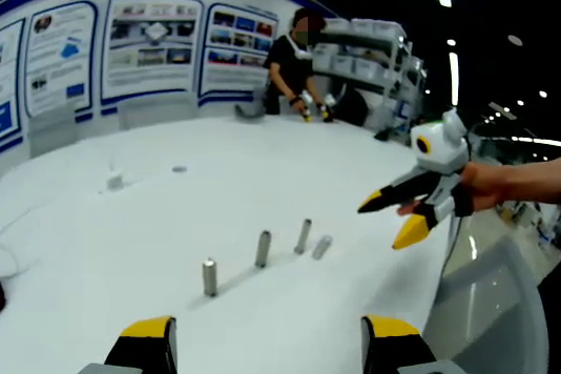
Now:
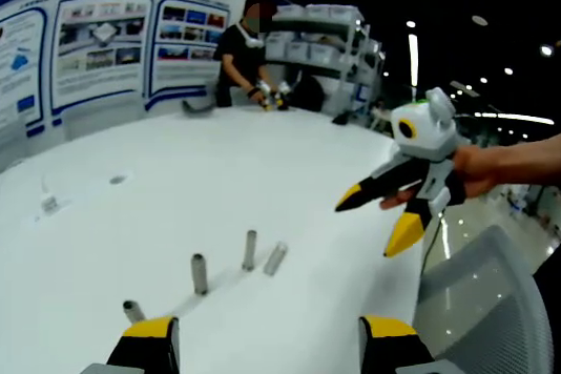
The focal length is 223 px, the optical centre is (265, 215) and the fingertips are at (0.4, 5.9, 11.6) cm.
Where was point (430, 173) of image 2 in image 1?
[439, 184]
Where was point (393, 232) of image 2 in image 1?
[401, 230]
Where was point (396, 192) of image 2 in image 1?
[412, 201]
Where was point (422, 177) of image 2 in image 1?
[434, 187]
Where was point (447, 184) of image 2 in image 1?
[452, 194]
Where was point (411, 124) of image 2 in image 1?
[427, 141]
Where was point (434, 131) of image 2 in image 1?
[446, 148]
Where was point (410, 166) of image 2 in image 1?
[425, 178]
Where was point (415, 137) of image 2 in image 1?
[430, 152]
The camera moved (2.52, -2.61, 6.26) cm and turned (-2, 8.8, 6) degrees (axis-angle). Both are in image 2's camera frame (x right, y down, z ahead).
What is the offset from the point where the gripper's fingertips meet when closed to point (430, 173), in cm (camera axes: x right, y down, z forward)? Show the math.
Same point in image 1: (439, 184)
Lens distortion: too large to triangulate
Estimated depth: about 19.3 cm
Right of the camera: about 18.0 cm
Down from the camera: about -4.6 cm
Offset = (right, down, depth) - fingertips = (18.0, -4.6, 19.3) - (0.4, 5.9, 11.6) = (17.6, -10.5, 7.7) cm
Would the fingertips close on that exact spot? no
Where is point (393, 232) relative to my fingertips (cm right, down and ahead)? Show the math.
Same point in image 1: (401, 230)
Lens distortion: too large to triangulate
Estimated depth: about 18.4 cm
Right of the camera: about 11.9 cm
Down from the camera: about 1.6 cm
Offset = (right, down, depth) - fingertips = (11.9, 1.6, 18.4) - (0.4, 5.9, 11.6) = (11.5, -4.3, 6.8) cm
Would the fingertips close on that exact spot? no
